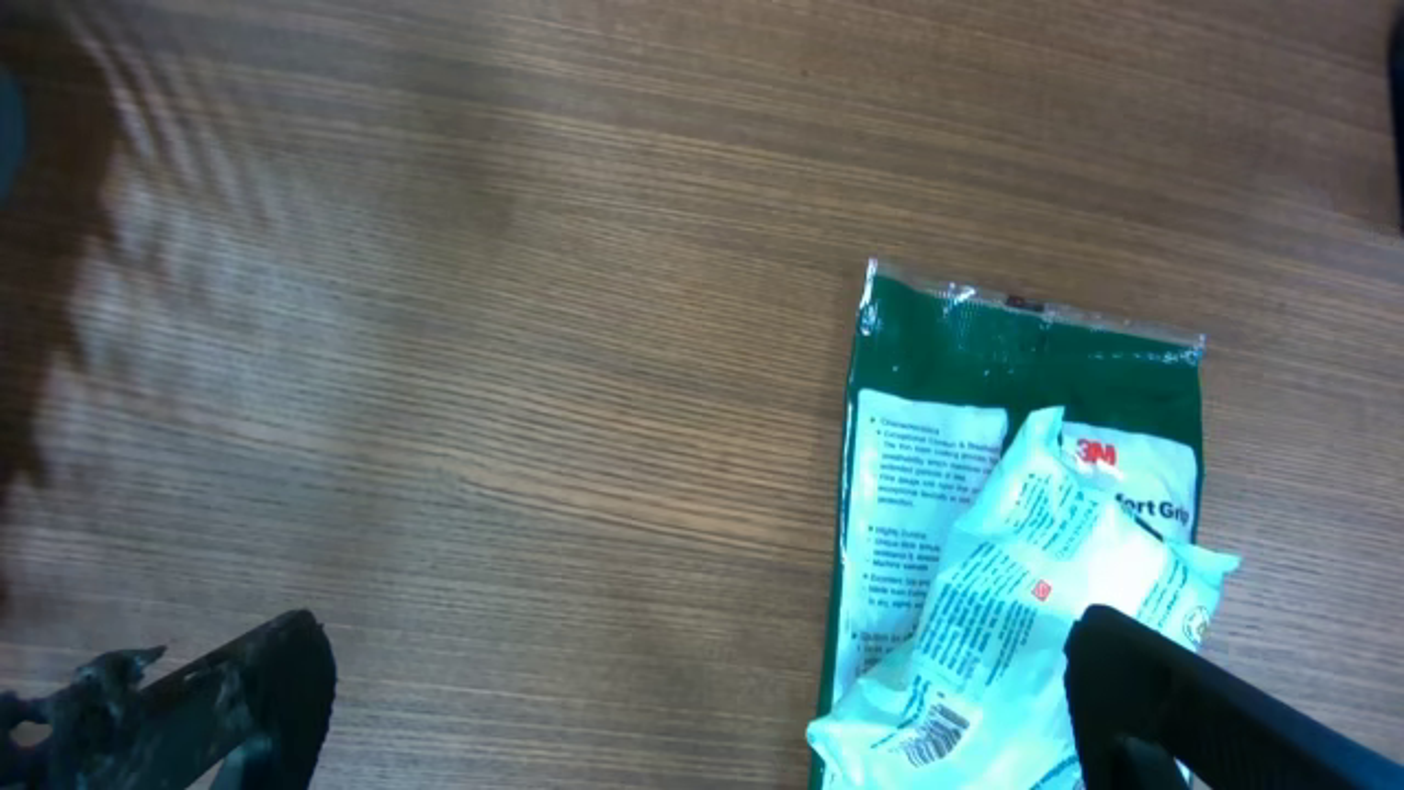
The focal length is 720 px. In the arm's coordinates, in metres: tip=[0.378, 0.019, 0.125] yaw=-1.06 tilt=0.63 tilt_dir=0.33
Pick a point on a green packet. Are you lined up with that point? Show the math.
Green packet: pixel (972, 354)
Where the gripper would land if lowered straight down: (645, 571)
Offset right in the picture ≈ 0.111 m
Offset up in the picture ≈ 0.073 m
Picture right, in the arm's axes = (cos(yaw), sin(yaw)) = (cos(-1.06), sin(-1.06)) = (0.489, -0.872)
Picture up, in the arm's axes = (-sin(yaw), cos(yaw)) = (0.872, 0.489)
Move = offset right × picture right + offset up × picture up = 0.111 × (0.489, -0.872) + 0.073 × (0.872, 0.489) = (0.118, -0.061) m
Target = tip + move = (0.378, 0.019) + (0.118, -0.061) = (0.496, -0.042) m
Length of the move = √(0.118² + (-0.061)²) = 0.133 m
Lined up (within 0.02 m)? 0.133 ≥ 0.02, so no
